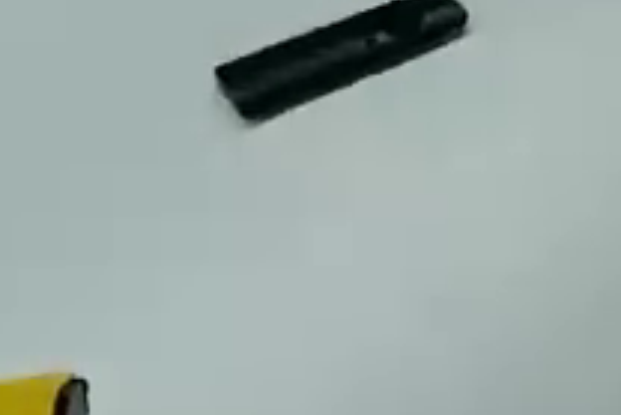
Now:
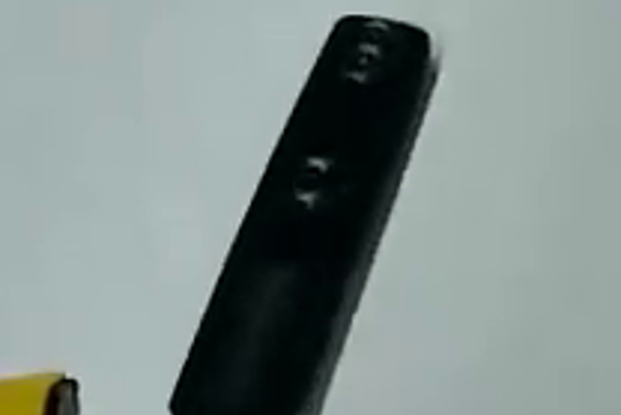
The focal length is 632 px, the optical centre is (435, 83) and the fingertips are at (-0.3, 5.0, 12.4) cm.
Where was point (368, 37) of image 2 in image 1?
[443, 1]
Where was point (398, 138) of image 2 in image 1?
[419, 46]
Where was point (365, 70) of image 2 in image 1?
[434, 16]
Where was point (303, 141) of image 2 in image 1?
[376, 19]
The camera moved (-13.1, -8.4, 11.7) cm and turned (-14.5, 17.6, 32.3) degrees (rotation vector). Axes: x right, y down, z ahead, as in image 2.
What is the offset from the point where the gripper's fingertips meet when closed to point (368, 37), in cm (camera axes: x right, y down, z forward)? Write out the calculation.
In image 1: (443, 1)
Lens distortion: small
Corrected for the turn = (443, 1) rotated by (14.5, -17.6, -32.3) degrees = (146, -105)
Disparity in x = 146 − 368 = -222 px
Pixels from centre = 146 − 435 = -289 px
Depth = (focal length × move right − pixels from centre × move ahead) ÷ disparity = (632 × (-13.1) − (-289) × 11.7) ÷ (-222) = (-8279.2 − (-3381.3)) ÷ (-222) = -4897.9 ÷ (-222) = 22.1 cm
Right of the camera = (x − centre x) × depth ÷ focal length = (368 − 435) × 22.1 ÷ 632 = -2.3 cm
Down from the camera = (y − centre y) × depth ÷ focal length = (37 − 83) × 22.1 ÷ 632 = -1.6 cm
Offset = (right, down, depth) − fingertips = (-2.3, -1.6, 22.1) − (-0.3, 5.0, 12.4) = (-2.0, -6.6, 9.7) cm
Between the fingers? no
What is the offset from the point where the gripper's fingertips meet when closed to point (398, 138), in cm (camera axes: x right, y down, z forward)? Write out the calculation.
In image 1: (419, 46)
Lens distortion: small
Corrected for the turn = (419, 46) rotated by (14.5, -17.6, -32.3) degrees = (154, -46)
Disparity in x = 154 − 398 = -244 px
Pixels from centre = 154 − 435 = -281 px
Depth = (focal length × move right − pixels from centre × move ahead) ÷ disparity = (632 × (-13.1) − (-281) × 11.7) ÷ (-244) = (-8279.2 − (-3287.7)) ÷ (-244) = -4991.5 ÷ (-244) = 20.5 cm
Right of the camera = (x − centre x) × depth ÷ focal length = (398 − 435) × 20.5 ÷ 632 = -1.2 cm
Down from the camera = (y − centre y) × depth ÷ focal length = (138 − 83) × 20.5 ÷ 632 = 1.8 cm
Offset = (right, down, depth) − fingertips = (-1.2, 1.8, 20.5) − (-0.3, 5.0, 12.4) = (-0.9, -3.2, 8.1) cm
Between the fingers? no
